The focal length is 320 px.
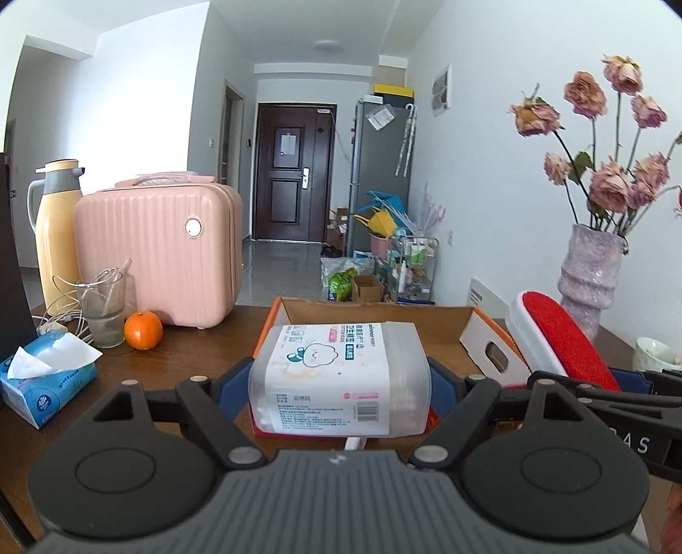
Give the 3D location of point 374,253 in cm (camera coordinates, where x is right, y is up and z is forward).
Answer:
(31.3, 27.8, 287.1)

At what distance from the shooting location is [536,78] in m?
0.865

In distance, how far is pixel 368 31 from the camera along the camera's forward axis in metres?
2.590

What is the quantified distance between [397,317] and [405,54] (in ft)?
11.923

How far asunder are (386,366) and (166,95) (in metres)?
3.044

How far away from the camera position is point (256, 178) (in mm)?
4538

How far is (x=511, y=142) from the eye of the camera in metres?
1.133

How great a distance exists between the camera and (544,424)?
6.2 cm

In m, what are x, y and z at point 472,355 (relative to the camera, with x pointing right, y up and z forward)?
(0.216, -0.115, 0.476)

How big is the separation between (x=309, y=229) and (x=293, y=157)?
3.703ft

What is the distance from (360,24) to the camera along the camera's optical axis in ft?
7.967

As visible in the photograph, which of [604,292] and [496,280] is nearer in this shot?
[604,292]

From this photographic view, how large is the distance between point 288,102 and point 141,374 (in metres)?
4.728

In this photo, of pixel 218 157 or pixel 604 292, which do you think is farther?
pixel 218 157

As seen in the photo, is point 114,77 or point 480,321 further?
point 114,77

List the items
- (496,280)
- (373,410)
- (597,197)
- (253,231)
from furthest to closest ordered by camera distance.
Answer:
(253,231)
(496,280)
(597,197)
(373,410)

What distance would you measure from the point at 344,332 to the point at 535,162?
47.62 inches

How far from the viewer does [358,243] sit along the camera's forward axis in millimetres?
3108

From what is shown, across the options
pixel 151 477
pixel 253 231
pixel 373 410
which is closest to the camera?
pixel 151 477

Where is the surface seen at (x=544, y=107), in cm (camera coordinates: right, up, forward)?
(27.5, 23.8, 31.3)

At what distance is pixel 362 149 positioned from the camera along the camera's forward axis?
284.3 centimetres

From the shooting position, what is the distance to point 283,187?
4.595 meters

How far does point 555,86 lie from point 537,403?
123.2 centimetres
